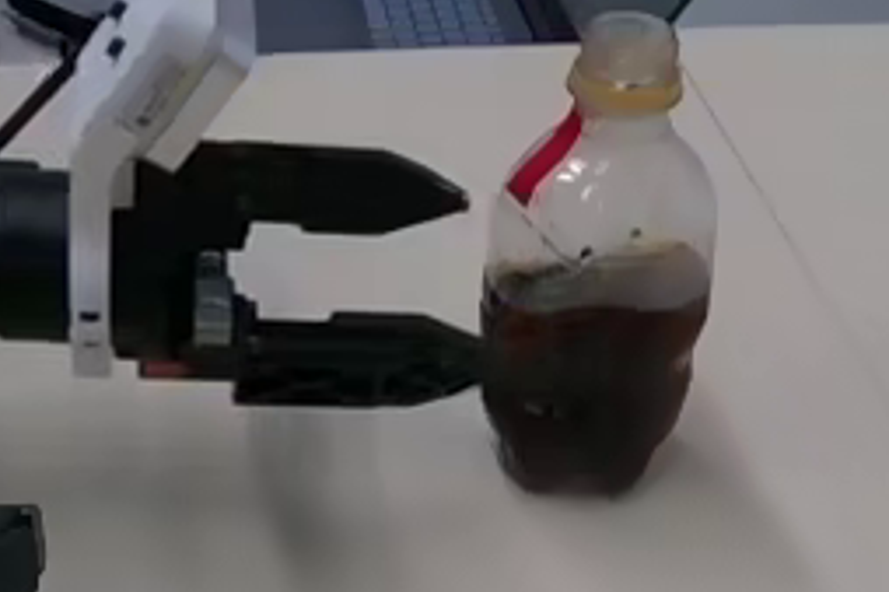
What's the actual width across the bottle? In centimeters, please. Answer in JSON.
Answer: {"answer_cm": 6.3}
